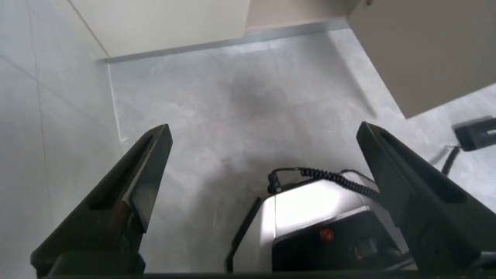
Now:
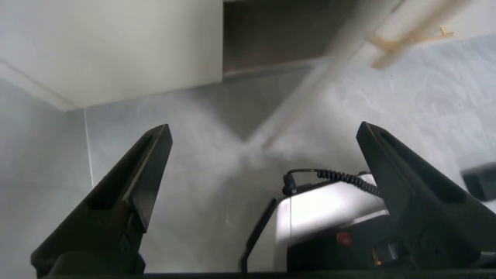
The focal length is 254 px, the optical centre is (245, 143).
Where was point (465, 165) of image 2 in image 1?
[456, 120]
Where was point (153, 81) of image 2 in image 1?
[184, 30]
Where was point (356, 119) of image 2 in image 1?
[360, 80]
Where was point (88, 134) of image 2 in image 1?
[114, 89]
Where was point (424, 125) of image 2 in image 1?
hidden
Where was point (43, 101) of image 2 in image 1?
[83, 44]
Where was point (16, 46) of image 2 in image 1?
out of view
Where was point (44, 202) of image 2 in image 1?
[88, 134]
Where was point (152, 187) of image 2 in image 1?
on the gripper
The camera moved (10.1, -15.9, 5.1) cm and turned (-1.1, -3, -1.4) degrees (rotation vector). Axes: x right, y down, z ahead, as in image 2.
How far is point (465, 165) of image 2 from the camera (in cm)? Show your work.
Match in image 1: (456, 120)
Lens distortion: too large to triangulate
Estimated depth ≈ 85.2 cm
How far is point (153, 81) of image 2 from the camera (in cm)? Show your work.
Match in image 1: (184, 30)
Lens distortion: small
Without the rotation = (184, 30) rotated by (1.1, 3, 1.4) degrees = (200, 24)
Disparity in y = 24 - 81 = -57 px
Pixels from centre = 24 - 143 = -119 px
Depth = (focal length · move down - pixels from centre · move ahead) / disparity = (254 · (-15.9) - (-119) · 5.1) / (-57) = (-4038.6 - (-606.9)) / (-57) = -3431.7 / (-57) = 60.2 cm
